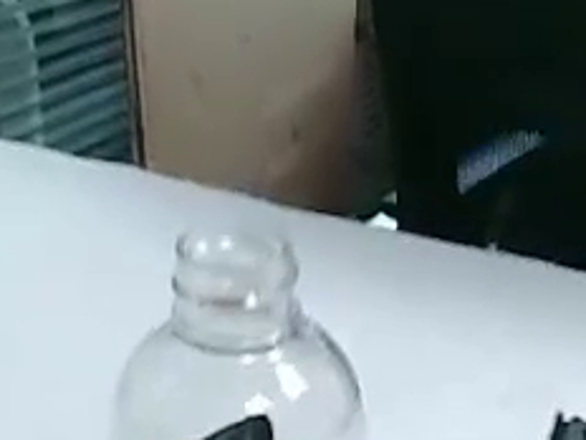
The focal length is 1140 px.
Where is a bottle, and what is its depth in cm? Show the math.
Position in the image: (241, 352)
Edges: (131, 358), (341, 355)
Size in the image = √((341 − 131)² + (358 − 355)²) = 210 px
Physical size ≈ 3.5 cm
Distance from the camera = focal length × physical size / size in the image = 1140 × 3.5 / 210 = 19.0 cm
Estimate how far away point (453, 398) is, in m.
0.359
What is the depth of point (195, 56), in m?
1.164
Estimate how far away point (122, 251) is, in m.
0.439
